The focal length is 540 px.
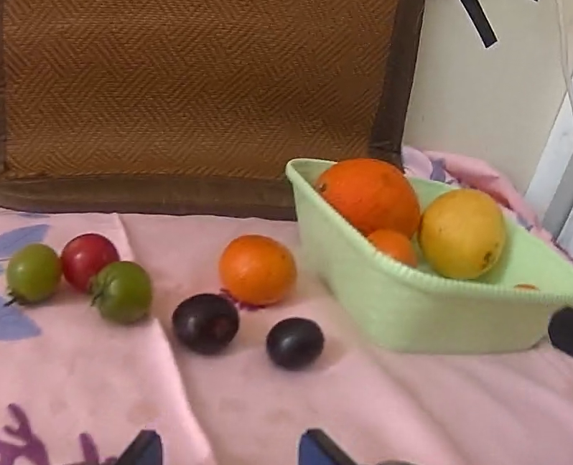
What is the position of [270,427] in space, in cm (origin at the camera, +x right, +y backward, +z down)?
(-0.6, -20.0, 7.6)

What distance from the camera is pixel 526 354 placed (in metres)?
0.30

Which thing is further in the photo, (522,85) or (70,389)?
(522,85)

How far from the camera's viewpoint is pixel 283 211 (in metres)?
0.41

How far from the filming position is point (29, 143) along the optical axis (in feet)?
1.25

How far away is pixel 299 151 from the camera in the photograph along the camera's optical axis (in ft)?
1.55

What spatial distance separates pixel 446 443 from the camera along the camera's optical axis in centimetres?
21.3

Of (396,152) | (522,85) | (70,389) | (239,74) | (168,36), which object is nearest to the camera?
(70,389)

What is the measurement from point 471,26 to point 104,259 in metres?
0.45

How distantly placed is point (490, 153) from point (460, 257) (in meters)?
0.31

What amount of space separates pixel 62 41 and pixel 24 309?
9.06 inches

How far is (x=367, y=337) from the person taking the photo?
274mm

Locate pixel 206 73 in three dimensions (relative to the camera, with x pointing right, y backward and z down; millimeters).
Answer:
(-61, -413, -129)

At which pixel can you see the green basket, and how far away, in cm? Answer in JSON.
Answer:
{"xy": [435, 321], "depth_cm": 25.6}

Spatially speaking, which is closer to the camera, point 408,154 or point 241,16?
point 241,16

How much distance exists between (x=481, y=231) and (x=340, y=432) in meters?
0.19

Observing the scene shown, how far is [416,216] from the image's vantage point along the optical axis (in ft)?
1.15

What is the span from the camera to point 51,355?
20.4 centimetres
